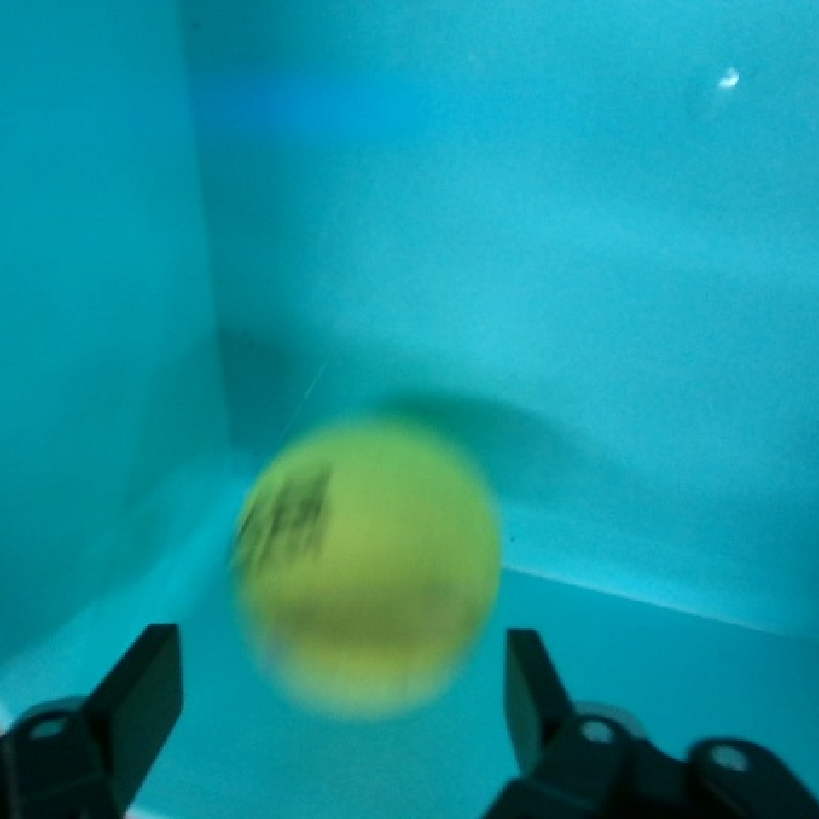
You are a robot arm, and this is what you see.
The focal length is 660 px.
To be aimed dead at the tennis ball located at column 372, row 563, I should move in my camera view up.
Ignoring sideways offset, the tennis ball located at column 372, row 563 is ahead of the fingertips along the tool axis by 0.5 cm.
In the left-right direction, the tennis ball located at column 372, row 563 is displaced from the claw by 0.6 cm right.
